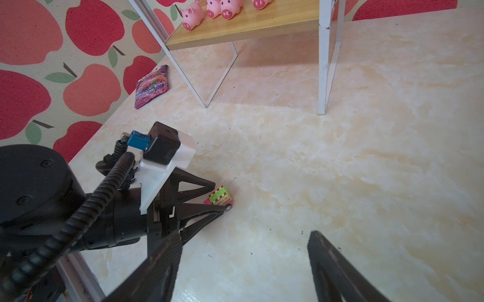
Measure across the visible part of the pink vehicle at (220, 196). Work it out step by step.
Physical span ≈ 3.8 cm
Opposite edges: (210, 193), (232, 200)
Span in pixels = √((232 − 210)² + (200 − 193)²) = 23 px
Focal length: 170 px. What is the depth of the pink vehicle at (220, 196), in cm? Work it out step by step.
Depth = focal length × physical span ÷ span in pixels = 170 × 3.8 ÷ 23 = 28.1 cm
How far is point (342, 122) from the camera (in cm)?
29.3
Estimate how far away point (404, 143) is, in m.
0.243
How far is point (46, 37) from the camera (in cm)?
50.2
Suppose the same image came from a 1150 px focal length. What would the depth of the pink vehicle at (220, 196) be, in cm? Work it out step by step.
Depth = focal length × physical span ÷ span in pixels = 1150 × 3.8 ÷ 23 = 190.0 cm
